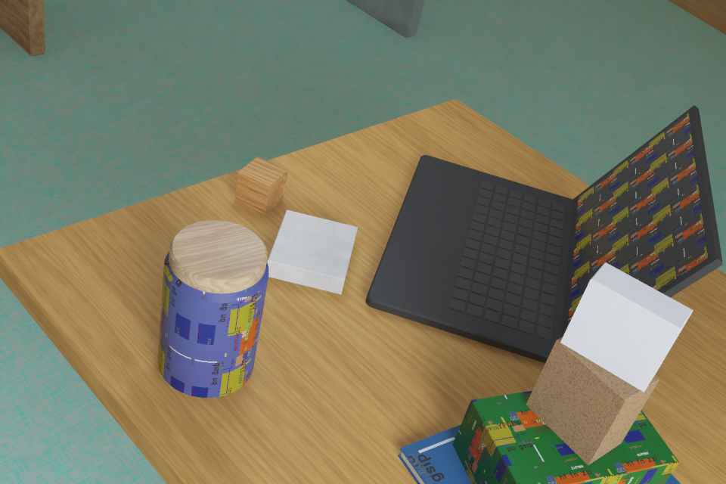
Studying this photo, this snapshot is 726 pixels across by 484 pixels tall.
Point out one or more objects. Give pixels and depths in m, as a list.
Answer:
- cube (261, 185): 0.960 m
- box (585, 403): 0.669 m

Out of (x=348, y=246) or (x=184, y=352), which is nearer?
(x=184, y=352)

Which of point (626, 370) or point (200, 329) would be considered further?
point (200, 329)

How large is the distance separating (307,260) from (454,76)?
1.96 metres

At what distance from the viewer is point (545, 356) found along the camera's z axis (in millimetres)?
870

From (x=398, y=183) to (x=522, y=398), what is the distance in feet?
1.38

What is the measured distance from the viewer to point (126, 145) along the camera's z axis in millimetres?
2094

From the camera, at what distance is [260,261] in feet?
2.29

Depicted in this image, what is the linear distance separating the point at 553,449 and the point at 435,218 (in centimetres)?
38.9

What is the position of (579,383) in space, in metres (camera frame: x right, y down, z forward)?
(0.170, 0.111, 0.669)

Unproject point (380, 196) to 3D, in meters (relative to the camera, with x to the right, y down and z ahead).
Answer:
(0.021, -0.057, 1.054)

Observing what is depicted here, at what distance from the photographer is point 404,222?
1.00m

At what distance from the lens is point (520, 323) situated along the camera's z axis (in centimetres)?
89.9

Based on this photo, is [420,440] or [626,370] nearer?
[626,370]

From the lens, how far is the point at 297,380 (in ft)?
2.60

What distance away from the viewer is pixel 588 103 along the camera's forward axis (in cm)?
278.2

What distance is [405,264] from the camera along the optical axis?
0.94m

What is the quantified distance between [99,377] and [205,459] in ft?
0.42
